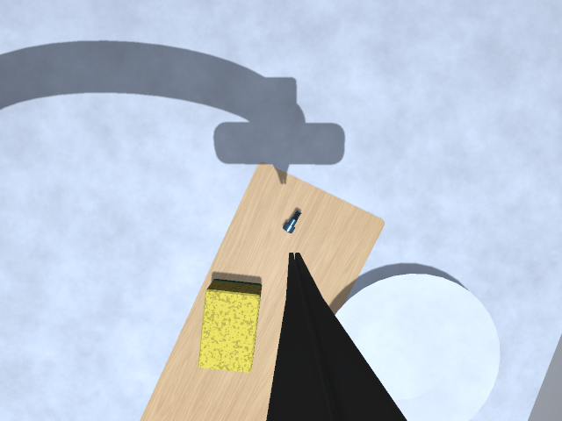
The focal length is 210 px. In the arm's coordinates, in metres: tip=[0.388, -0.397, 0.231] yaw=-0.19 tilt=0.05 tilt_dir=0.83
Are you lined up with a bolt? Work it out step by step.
Bolt: pixel (291, 223)
Going straight down, the gripper lands at: (284, 222)
Error right in the picture ≈ 0.010 m
Error up in the picture ≈ 0.001 m
Picture right, in the arm's axes = (cos(yaw), sin(yaw)) = (cos(-0.19), sin(-0.19)) = (0.982, -0.189)
Picture up, in the arm's axes = (-sin(yaw), cos(yaw)) = (0.189, 0.982)
Move = error right · picture right + error up · picture up = 0.010 · (0.982, -0.189) + 0.001 · (0.189, 0.982) = (0.010, -0.001) m
New position = tip + move = (0.388, -0.397) + (0.010, -0.001) = (0.398, -0.398) m
Length of the move = √(0.010² + (-0.001)²) = 0.010 m
Lined up (within 0.02 m)? 0.010 < 0.02, so yes
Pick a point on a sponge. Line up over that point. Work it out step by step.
Sponge: pixel (229, 325)
Going straight down, the gripper lands at: (284, 222)
Error right in the picture ≈ -0.071 m
Error up in the picture ≈ -0.132 m
Picture right, in the arm's axes = (cos(yaw), sin(yaw)) = (cos(-0.19), sin(-0.19)) = (0.982, -0.189)
Picture up, in the arm's axes = (-sin(yaw), cos(yaw)) = (0.189, 0.982)
Move = error right · picture right + error up · picture up = -0.071 · (0.982, -0.189) + (-0.132) · (0.189, 0.982) = (-0.095, -0.116) m
New position = tip + move = (0.388, -0.397) + (-0.095, -0.116) = (0.293, -0.513) m
Length of the move = √((-0.095)² + (-0.116)²) = 0.150 m
Lined up already (within 0.02 m)? 0.150 ≥ 0.02, so no
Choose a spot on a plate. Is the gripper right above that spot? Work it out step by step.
Plate: pixel (426, 345)
Going straight down, the gripper lands at: (284, 222)
Error right in the picture ≈ 0.218 m
Error up in the picture ≈ -0.185 m
Picture right, in the arm's axes = (cos(yaw), sin(yaw)) = (cos(-0.19), sin(-0.19)) = (0.982, -0.189)
Picture up, in the arm's axes = (-sin(yaw), cos(yaw)) = (0.189, 0.982)
Move = error right · picture right + error up · picture up = 0.218 · (0.982, -0.189) + (-0.185) · (0.189, 0.982) = (0.179, -0.223) m
New position = tip + move = (0.388, -0.397) + (0.179, -0.223) = (0.567, -0.620) m
Length of the move = √(0.179² + (-0.223)²) = 0.286 m
Lined up (within 0.02 m)? 0.286 ≥ 0.02, so no
